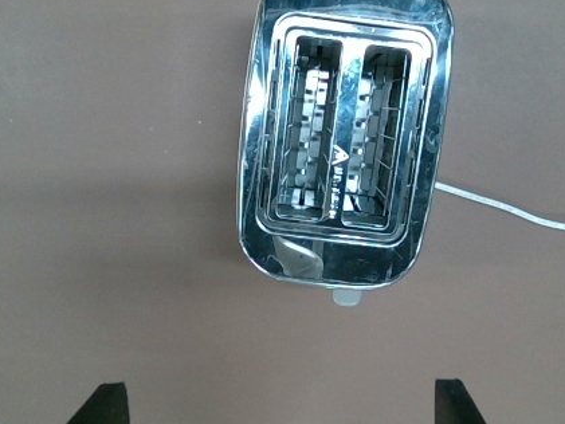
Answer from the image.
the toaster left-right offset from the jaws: right: 37 mm
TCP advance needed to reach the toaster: 248 mm
